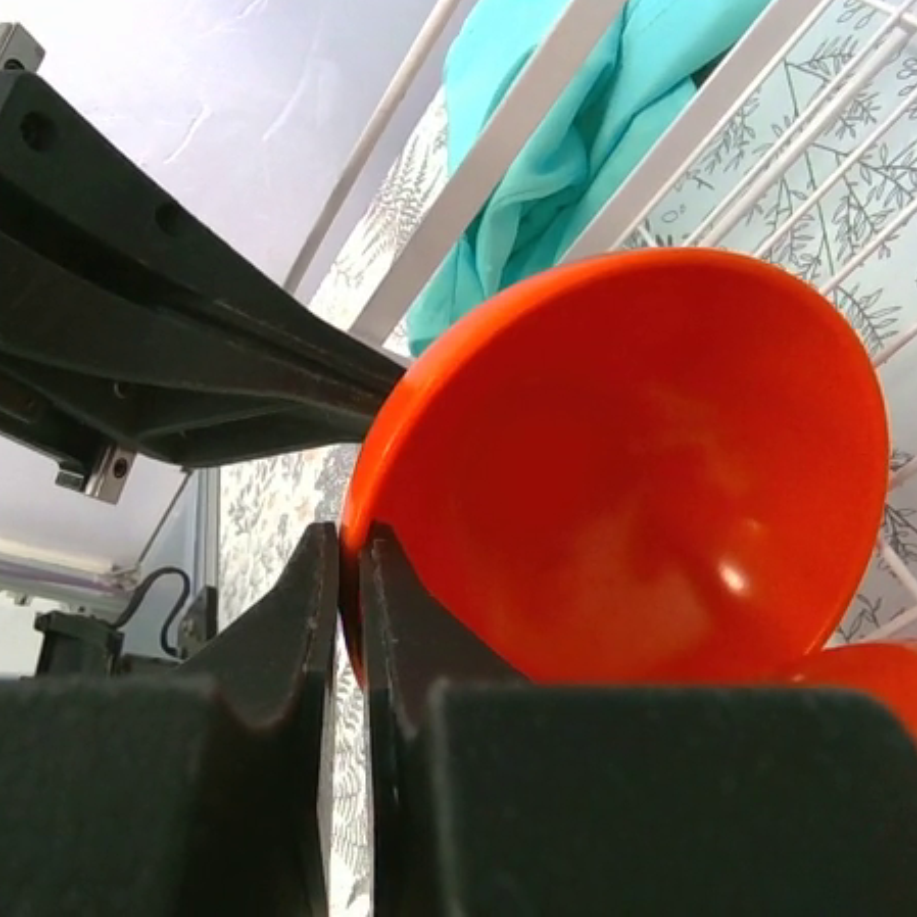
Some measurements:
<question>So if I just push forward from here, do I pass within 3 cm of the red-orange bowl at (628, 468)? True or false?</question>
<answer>False.</answer>
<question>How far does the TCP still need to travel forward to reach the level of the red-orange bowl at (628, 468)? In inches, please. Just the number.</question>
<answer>1.3</answer>
